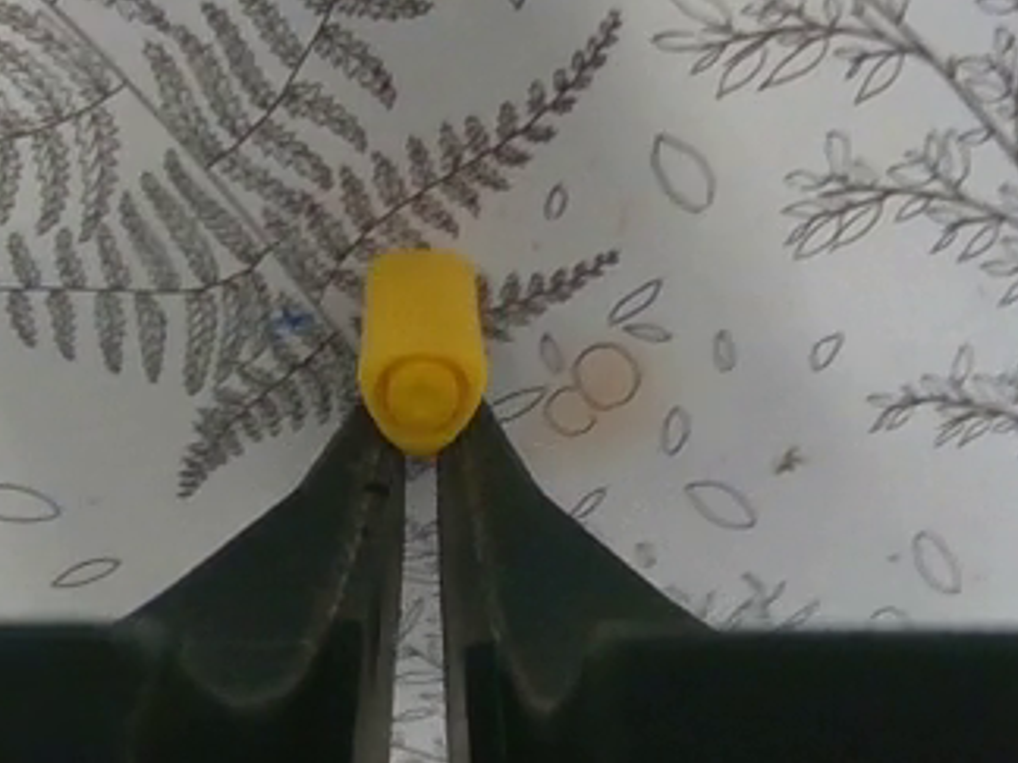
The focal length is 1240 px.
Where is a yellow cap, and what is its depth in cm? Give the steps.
Pixel: (419, 318)
Edge pixels: (362, 353), (482, 353)
Span in the image = 482 - 362 = 120 px
True span ≈ 1.2 cm
Distance = focal length × true span / span in the image = 1240 × 1.2 / 120 = 12.4 cm
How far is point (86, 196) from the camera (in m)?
0.141
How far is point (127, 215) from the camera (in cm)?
14.2
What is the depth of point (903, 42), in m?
0.141
